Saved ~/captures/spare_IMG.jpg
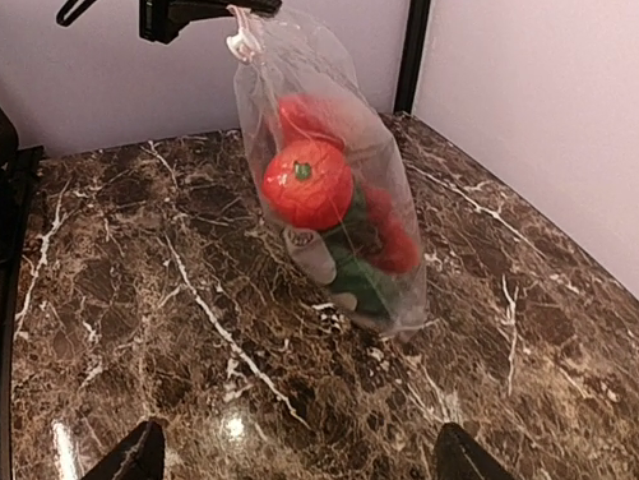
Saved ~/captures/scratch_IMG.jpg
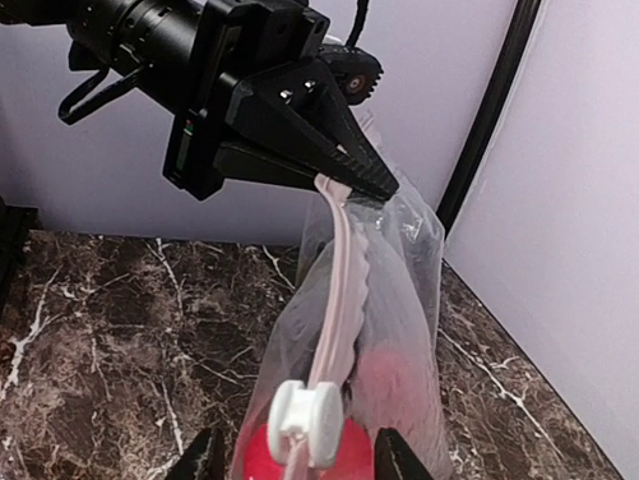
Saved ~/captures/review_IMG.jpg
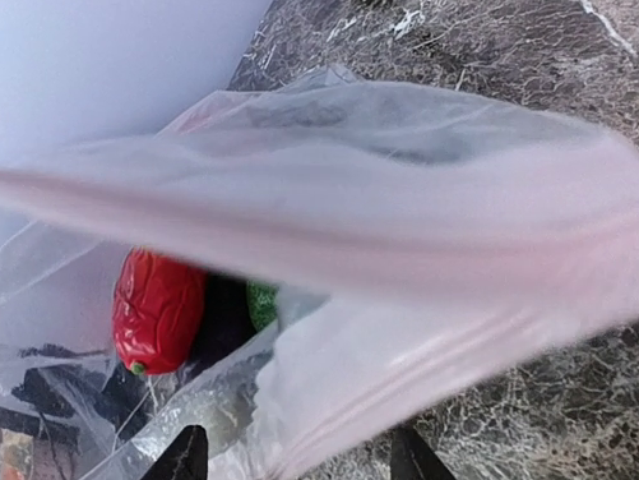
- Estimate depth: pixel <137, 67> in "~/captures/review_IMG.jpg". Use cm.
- 60.4 cm
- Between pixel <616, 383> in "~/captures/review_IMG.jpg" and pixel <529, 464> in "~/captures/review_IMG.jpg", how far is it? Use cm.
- 4.4 cm
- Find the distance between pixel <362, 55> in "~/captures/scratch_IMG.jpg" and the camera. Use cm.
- 25.7 cm
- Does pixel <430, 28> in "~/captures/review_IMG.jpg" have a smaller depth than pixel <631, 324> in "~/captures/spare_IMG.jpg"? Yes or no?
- yes
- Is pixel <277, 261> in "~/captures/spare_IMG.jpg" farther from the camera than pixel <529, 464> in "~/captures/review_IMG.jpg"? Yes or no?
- yes
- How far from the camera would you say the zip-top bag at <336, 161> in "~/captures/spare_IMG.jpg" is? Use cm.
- 27.2 cm
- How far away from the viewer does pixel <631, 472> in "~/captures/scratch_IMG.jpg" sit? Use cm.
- 43.6 cm
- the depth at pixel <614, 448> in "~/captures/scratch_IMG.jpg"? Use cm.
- 47.1 cm
